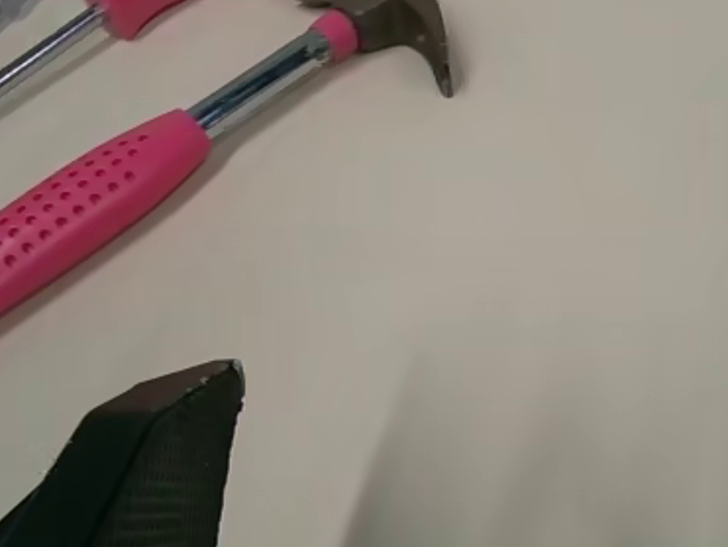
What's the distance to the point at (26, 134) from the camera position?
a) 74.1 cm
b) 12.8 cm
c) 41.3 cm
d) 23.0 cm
d)

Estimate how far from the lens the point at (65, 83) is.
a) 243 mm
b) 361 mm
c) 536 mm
a)

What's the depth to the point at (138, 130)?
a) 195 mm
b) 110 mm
a)

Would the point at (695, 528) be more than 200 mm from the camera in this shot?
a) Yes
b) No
b)

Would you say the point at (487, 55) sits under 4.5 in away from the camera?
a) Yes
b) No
b)

